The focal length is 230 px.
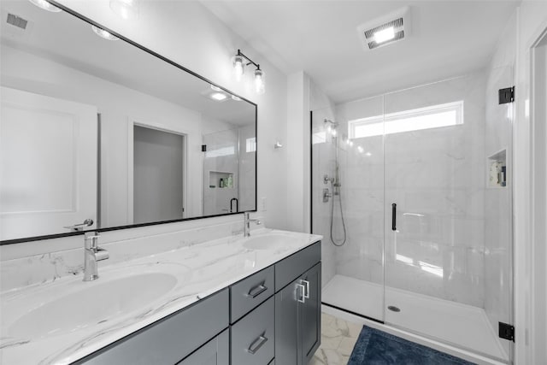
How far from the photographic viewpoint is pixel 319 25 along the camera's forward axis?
1.75 metres

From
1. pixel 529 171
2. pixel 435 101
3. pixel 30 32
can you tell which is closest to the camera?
pixel 30 32

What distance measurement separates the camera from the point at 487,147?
2.15 m

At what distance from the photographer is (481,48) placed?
1973 mm

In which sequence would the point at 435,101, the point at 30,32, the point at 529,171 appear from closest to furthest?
the point at 30,32 → the point at 529,171 → the point at 435,101

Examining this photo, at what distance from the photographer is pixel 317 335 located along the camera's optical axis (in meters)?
1.61

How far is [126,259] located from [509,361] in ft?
8.17

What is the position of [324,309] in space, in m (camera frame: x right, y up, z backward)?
(0.52, -1.29, -2.33)

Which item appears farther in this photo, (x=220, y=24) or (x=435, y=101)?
(x=435, y=101)

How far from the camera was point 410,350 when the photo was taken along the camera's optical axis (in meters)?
1.75

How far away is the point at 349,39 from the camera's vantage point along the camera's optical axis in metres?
1.91

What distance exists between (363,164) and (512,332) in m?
1.78

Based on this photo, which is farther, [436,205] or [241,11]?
[436,205]

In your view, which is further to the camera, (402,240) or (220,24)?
(402,240)

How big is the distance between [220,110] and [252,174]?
0.57 m

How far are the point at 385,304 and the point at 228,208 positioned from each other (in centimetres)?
185

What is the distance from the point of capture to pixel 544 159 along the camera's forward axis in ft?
4.23

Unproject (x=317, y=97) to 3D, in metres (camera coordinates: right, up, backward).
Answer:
(0.51, 0.99, -2.67)

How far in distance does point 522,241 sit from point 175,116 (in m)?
2.24

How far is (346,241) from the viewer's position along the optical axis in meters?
2.88

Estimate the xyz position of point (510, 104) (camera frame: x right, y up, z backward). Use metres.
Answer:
(1.62, 0.53, -1.56)

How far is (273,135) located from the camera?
2.21 meters

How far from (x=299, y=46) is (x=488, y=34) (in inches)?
58.2
